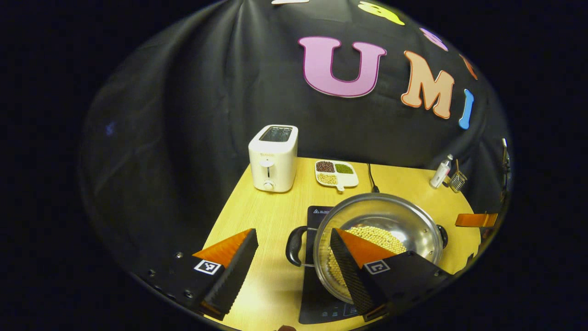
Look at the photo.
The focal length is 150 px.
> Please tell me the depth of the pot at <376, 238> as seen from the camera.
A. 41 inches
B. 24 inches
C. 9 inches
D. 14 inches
C
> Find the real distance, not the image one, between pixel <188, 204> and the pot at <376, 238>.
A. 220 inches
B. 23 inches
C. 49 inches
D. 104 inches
B
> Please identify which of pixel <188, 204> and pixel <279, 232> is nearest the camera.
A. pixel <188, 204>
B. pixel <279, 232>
B
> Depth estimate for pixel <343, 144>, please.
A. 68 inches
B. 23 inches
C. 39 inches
B
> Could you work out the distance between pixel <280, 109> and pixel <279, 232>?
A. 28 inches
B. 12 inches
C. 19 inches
C
